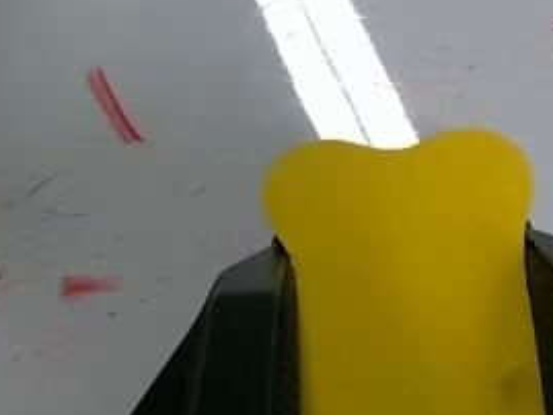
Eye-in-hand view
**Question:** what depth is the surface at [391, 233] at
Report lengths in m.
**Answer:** 0.091

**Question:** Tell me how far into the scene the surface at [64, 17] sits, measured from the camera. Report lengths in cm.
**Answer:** 13.6

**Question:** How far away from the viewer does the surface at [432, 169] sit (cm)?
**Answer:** 9.4

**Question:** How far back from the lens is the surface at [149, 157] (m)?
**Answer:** 0.130

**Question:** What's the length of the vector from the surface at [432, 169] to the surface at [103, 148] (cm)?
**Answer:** 5.9

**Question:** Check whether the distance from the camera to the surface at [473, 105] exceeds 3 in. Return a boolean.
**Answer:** true

